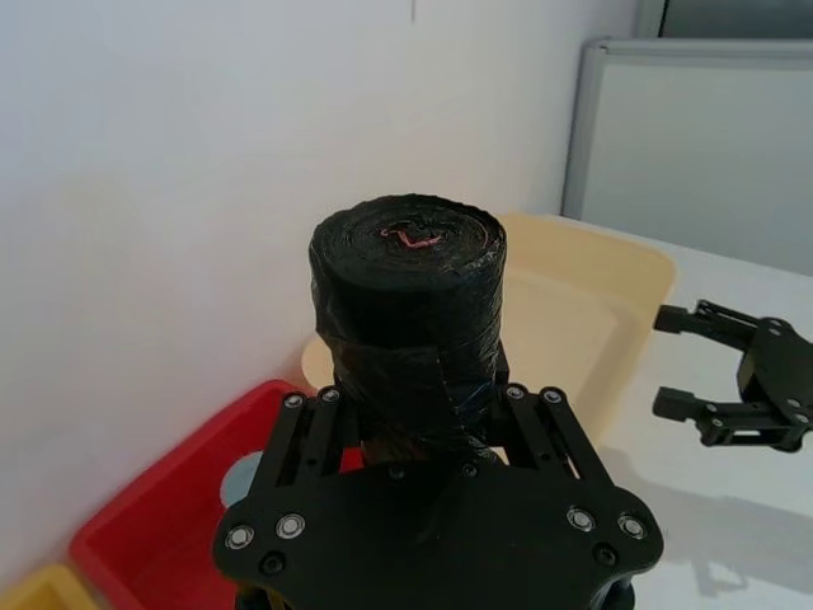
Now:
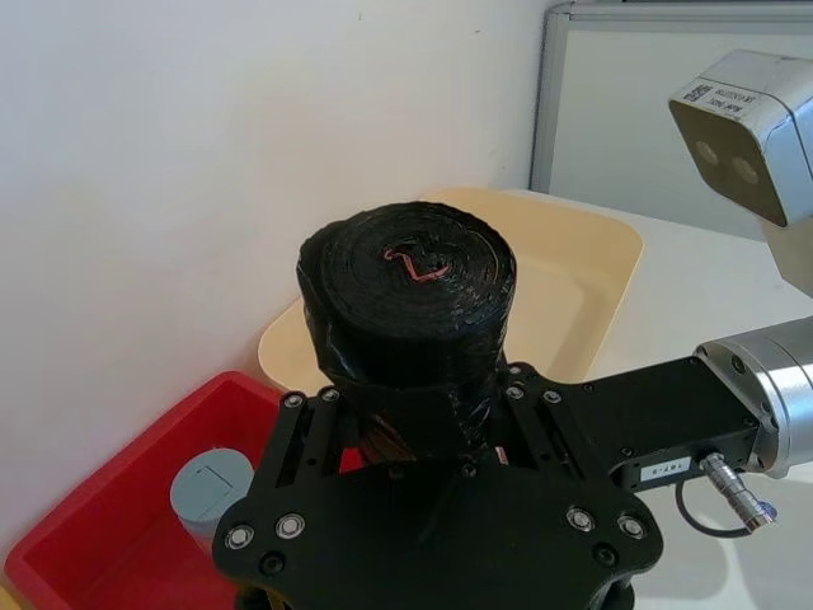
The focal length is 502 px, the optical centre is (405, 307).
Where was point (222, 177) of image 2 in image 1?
[278, 197]
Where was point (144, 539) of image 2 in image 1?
[190, 534]
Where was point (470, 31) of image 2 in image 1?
[509, 65]
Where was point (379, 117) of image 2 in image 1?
[421, 145]
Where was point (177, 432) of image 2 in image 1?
[224, 435]
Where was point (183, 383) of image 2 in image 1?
[232, 388]
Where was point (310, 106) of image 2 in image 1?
[359, 134]
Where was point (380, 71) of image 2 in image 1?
[424, 102]
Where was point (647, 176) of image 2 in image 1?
[680, 206]
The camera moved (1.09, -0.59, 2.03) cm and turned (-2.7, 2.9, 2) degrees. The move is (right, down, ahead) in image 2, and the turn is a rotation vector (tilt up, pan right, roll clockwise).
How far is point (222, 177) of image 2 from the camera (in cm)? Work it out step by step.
In image 1: (278, 197)
Lens distortion: small
Corrected for the turn = (278, 197) rotated by (2.7, -2.9, -2) degrees = (245, 175)
Parallax in x = 245 - 222 = 23 px
Pixels from centre = 245 - 405 = -160 px
Depth = (focal length * move right - pixels from centre * move ahead) / parallax = (502 * 1.09 - (-160) * 2.03) / 23 = (547.18 - (-324.8)) / 23 = 871.98 / 23 = 37.9 cm
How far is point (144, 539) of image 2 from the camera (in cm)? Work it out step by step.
In image 1: (190, 534)
Lens distortion: small
Corrected for the turn = (190, 534) rotated by (2.7, -2.9, -2) degrees = (172, 519)
Parallax in x = 172 - 144 = 28 px
Pixels from centre = 172 - 405 = -233 px
Depth = (focal length * move right - pixels from centre * move ahead) / parallax = (502 * 1.09 - (-233) * 2.03) / 28 = (547.18 - (-472.99)) / 28 = 1020.17 / 28 = 36.4 cm
